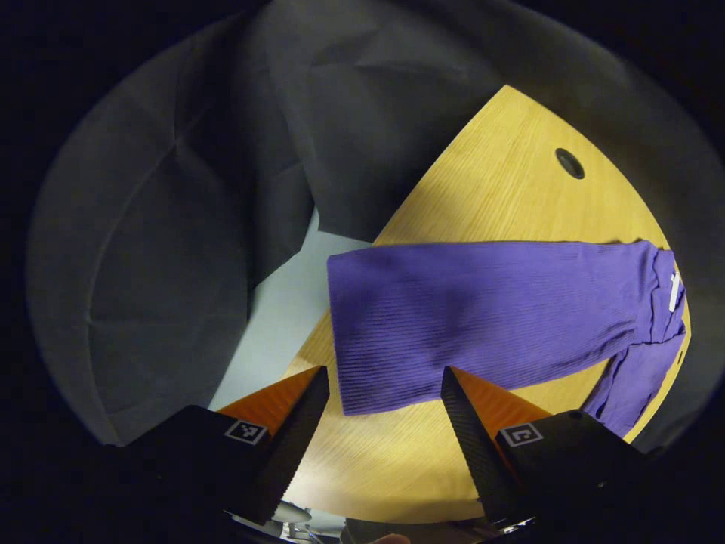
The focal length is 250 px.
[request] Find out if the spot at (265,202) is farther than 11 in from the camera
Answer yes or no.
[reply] Yes
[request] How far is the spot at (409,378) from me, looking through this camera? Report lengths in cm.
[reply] I'd say 16.3 cm.
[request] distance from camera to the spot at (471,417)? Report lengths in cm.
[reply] Roughly 8.3 cm.
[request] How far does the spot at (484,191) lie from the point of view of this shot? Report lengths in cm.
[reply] That's 19.6 cm.
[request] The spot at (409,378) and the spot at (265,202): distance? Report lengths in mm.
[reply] Best guess: 535 mm.
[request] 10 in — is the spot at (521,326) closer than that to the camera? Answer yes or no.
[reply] Yes
